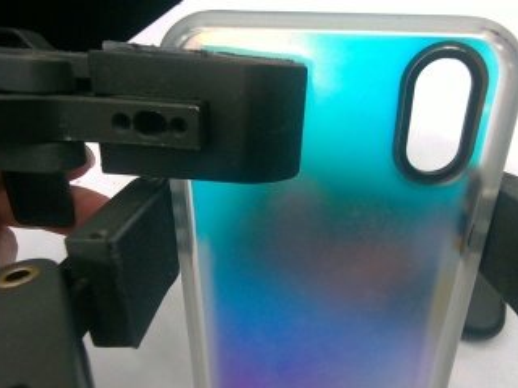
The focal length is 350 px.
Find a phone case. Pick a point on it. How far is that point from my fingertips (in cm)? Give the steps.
Where the fingertips would meet: at (325, 214), depth ~ 11.2 cm
Phone case: at (332, 254), depth ~ 8.9 cm
Forward = object depth - fingertip depth = 8.9 - 11.2 = -2.3 cm
Right of the fingertips ~ 0.0 cm
Down from the fingertips ~ 0.9 cm
Straight-line distance = sqrt(forward**2 + right**2 + down**2) = sqrt((-2.3)**2 + 0.0**2 + 0.9**2) = 2.5 cm
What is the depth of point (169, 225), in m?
0.085
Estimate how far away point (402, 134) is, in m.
0.078
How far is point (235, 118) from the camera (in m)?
0.064
